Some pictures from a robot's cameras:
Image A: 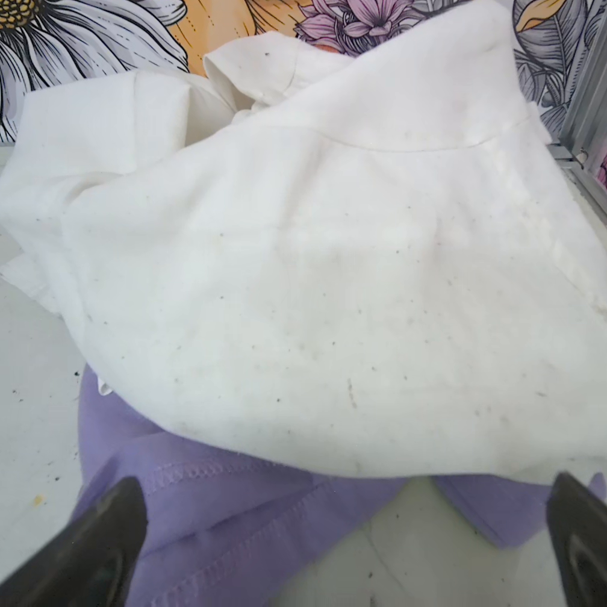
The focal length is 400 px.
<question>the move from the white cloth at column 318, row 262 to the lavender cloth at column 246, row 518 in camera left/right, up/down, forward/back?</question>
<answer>1.0 inches left, 3.3 inches down and 0.2 inches back</answer>
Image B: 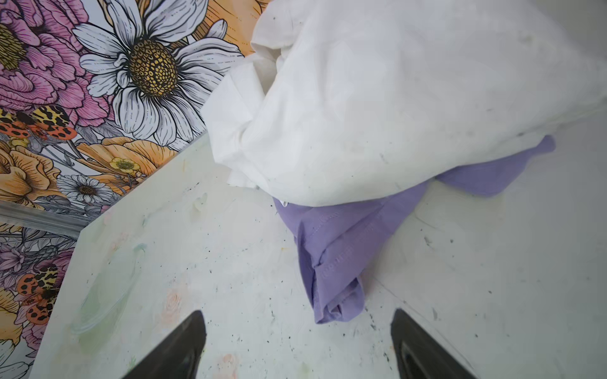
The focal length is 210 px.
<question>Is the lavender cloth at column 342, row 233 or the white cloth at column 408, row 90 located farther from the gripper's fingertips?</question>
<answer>The white cloth</answer>
